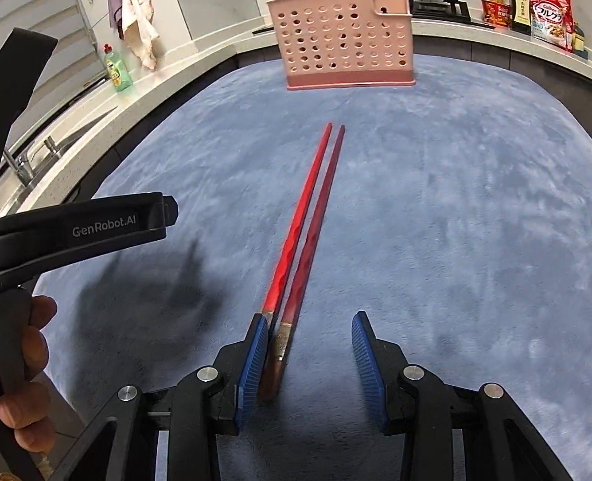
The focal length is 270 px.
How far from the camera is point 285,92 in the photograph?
35.8cm

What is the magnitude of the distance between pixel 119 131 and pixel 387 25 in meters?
0.46

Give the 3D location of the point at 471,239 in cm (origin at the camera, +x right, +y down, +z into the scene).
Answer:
(10.9, -0.2, 14.6)

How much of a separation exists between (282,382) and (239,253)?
0.09 meters

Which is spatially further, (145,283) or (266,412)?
(145,283)

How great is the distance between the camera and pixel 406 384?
0.228 ft

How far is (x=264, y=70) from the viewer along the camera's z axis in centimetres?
48.3

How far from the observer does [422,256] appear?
14.7 centimetres

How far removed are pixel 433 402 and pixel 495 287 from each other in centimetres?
9.9

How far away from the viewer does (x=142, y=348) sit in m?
0.15

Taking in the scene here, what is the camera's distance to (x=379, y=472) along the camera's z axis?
83 mm

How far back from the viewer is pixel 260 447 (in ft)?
0.33

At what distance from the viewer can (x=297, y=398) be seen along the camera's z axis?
0.11 meters

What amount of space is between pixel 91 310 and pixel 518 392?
11.65 inches

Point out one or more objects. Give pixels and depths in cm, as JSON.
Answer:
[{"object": "pink holder", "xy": [344, 44], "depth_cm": 29.1}]

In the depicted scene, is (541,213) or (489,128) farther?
(489,128)

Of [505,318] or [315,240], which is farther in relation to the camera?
[315,240]

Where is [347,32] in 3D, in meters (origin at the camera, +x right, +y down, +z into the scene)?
(0.060, -0.267, 0.272)
